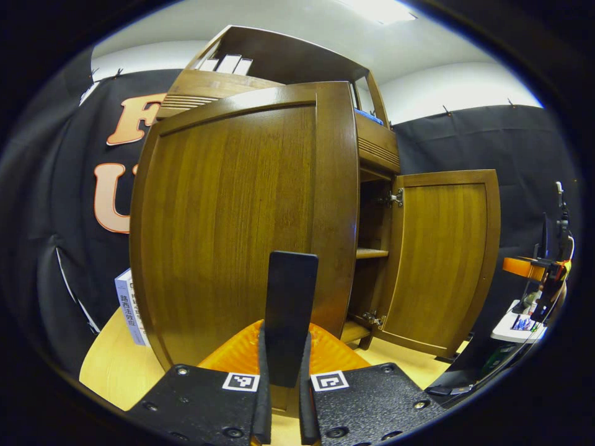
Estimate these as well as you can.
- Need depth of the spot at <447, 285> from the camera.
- approximately 33.7 cm
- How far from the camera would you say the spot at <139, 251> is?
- approximately 21.1 cm
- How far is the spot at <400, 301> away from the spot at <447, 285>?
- approximately 13.8 cm
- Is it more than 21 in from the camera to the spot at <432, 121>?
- yes
